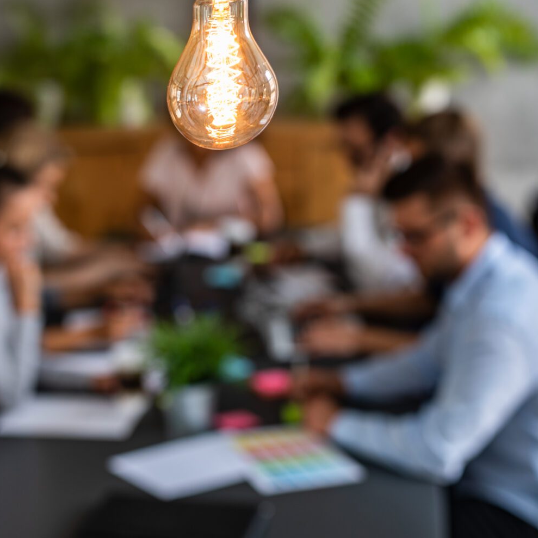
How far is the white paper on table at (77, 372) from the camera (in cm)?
361.7
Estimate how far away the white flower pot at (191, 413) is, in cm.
317.0
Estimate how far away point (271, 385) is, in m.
3.525
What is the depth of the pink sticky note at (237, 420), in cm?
324.0
